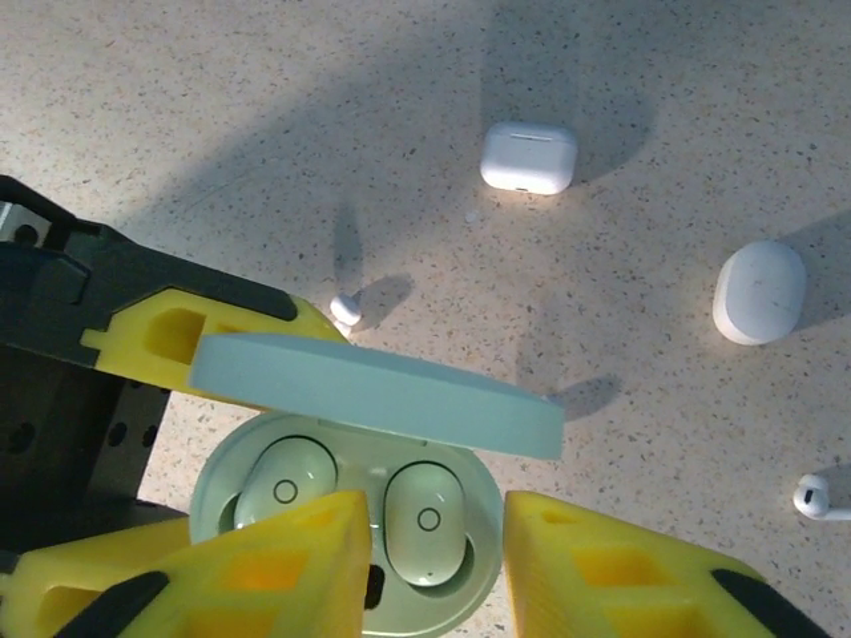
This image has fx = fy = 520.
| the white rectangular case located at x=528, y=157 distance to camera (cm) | 33 |
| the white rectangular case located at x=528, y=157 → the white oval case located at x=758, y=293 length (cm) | 15 |
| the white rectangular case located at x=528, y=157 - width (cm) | 6 |
